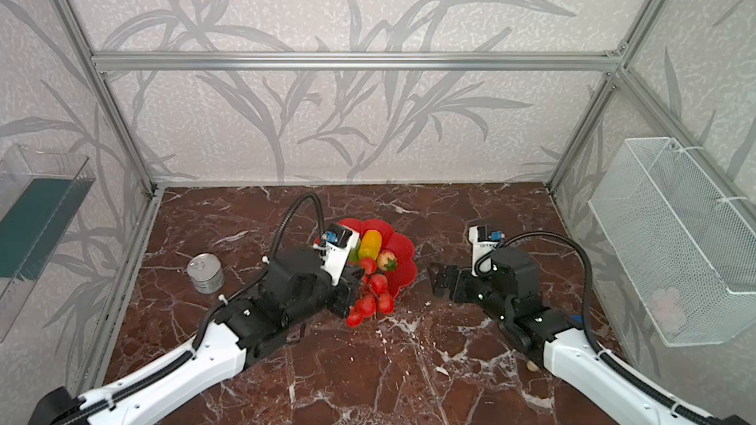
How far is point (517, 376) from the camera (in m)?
0.888
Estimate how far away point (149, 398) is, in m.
0.454
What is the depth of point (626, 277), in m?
0.811
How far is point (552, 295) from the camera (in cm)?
101.7
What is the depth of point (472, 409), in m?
0.847
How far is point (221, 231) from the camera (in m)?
1.135
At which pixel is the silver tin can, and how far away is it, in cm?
(205, 270), 98.8 cm
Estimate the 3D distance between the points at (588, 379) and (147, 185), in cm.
115.2
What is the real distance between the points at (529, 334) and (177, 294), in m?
0.768
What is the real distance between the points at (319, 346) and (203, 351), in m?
0.450
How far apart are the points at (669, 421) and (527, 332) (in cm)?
19.1
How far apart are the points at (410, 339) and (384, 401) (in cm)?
14.8
